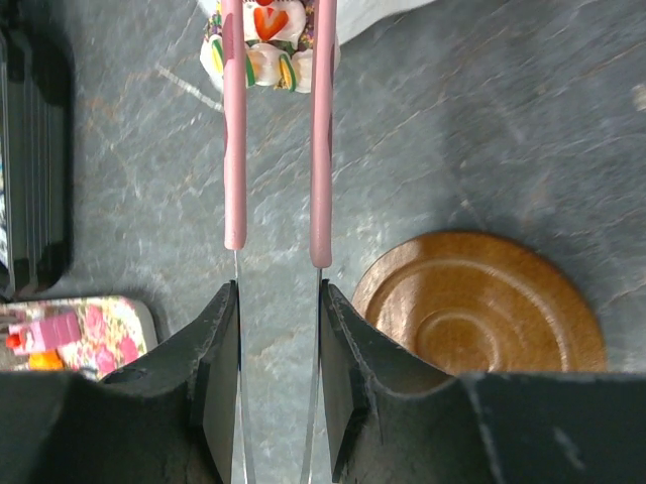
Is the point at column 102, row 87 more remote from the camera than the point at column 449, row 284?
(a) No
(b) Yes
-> b
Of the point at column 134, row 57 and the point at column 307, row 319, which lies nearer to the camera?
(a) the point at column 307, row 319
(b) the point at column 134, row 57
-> a
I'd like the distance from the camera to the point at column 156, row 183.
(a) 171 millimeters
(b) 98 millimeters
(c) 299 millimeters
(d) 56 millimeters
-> c
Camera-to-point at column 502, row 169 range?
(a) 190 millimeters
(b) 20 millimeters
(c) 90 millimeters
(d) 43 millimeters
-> a
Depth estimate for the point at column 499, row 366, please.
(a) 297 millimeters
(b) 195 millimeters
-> b
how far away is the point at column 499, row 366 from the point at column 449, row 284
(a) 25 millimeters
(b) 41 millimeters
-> b
